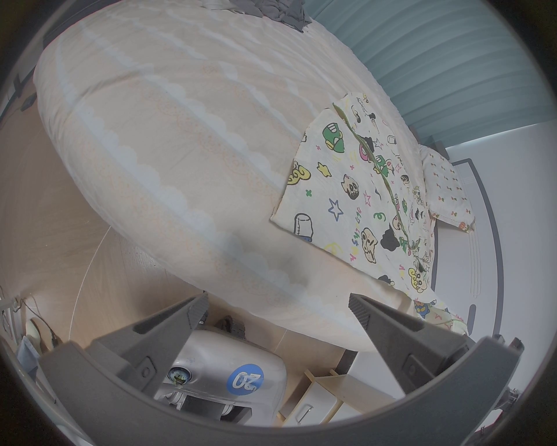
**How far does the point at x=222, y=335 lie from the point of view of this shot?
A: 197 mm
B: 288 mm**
B: 288 mm

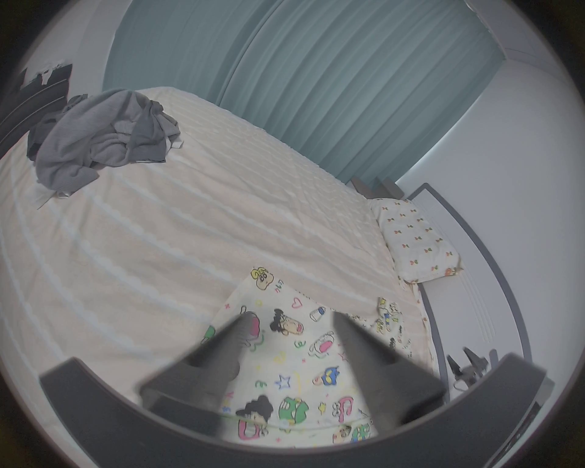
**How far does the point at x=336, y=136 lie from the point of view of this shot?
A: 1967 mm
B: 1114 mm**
B: 1114 mm

